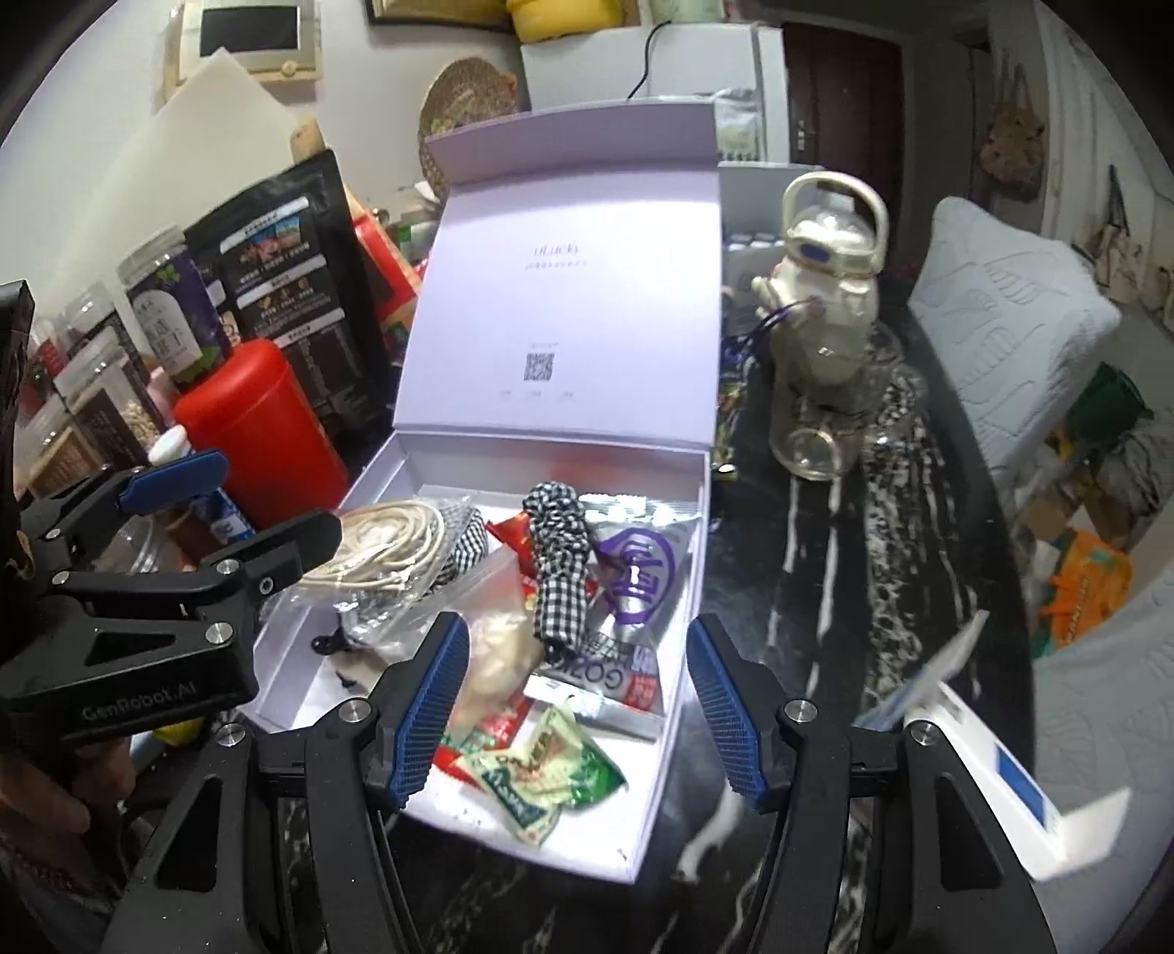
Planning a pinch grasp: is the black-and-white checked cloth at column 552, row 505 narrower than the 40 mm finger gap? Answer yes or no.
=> Yes
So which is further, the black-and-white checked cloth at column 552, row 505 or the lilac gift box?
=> The lilac gift box
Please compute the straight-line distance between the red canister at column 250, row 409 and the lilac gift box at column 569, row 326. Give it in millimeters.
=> 223 mm
